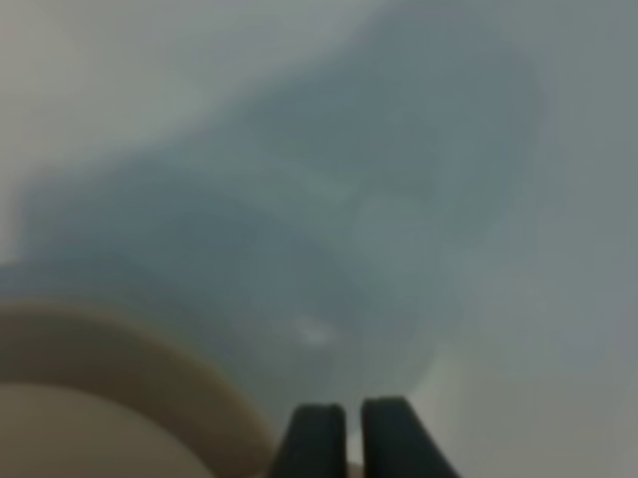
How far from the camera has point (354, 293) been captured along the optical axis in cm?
19.7

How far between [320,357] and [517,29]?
8.4 centimetres

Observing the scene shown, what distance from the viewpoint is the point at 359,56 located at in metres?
0.193

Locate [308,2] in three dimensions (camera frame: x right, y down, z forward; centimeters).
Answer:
(-0.2, -5.0, 18.9)

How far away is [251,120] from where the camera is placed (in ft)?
0.619

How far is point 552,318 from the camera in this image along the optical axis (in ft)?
0.689

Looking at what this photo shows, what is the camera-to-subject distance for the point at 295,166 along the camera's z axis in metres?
0.192

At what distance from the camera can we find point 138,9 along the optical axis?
181 millimetres

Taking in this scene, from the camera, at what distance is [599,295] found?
213 millimetres

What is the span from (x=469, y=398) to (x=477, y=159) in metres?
0.054

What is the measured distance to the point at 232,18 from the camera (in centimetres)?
18.6

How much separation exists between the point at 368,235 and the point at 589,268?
0.177ft

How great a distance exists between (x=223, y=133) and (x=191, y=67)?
0.015 m

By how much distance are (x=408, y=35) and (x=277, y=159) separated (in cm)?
3.9

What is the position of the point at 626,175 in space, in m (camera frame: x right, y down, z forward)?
(0.071, -0.015, 0.212)

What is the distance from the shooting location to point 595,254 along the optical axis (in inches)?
8.33

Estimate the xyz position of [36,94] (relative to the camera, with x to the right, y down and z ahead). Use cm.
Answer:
(-5.5, -2.8, 17.8)

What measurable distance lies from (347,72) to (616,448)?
10.9 centimetres
